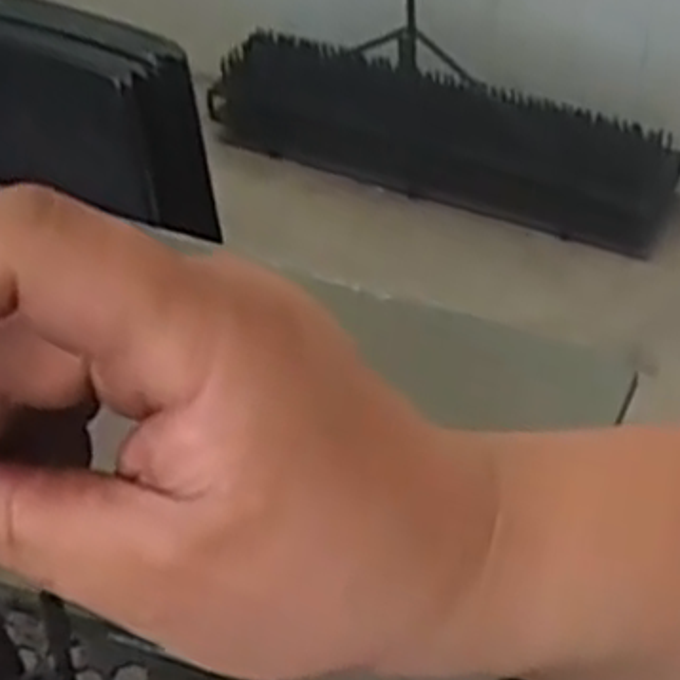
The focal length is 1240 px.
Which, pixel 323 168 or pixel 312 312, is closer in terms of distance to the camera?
pixel 312 312

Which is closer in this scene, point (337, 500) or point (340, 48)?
point (337, 500)

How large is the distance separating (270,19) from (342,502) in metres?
1.414

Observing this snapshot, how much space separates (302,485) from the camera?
22.8 centimetres

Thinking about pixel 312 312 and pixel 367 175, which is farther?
pixel 367 175

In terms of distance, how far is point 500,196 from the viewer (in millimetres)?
1475

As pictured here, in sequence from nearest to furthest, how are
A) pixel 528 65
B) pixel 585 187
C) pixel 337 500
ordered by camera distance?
pixel 337 500
pixel 585 187
pixel 528 65

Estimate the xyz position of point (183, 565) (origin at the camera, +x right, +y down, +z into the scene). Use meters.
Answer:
(-0.029, 0.041, 0.227)

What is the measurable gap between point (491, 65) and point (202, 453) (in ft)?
4.547

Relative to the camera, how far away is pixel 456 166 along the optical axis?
146.6 centimetres

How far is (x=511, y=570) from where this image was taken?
0.252 metres

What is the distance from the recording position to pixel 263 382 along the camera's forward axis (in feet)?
0.734

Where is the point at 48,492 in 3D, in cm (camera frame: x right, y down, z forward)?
(-5.5, 2.9, 23.9)

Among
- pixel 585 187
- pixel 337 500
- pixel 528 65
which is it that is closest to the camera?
pixel 337 500

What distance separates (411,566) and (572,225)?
49.39 inches

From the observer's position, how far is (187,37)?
5.472 ft

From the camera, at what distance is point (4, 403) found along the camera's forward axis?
0.248 metres

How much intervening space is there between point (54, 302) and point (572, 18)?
131.4 cm

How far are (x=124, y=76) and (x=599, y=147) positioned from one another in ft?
3.051

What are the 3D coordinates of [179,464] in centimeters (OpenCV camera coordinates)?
(-2.9, 2.3, 22.8)

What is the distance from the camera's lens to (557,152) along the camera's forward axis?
138.3 centimetres

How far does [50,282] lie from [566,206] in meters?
1.277

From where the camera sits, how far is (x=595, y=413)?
0.531m
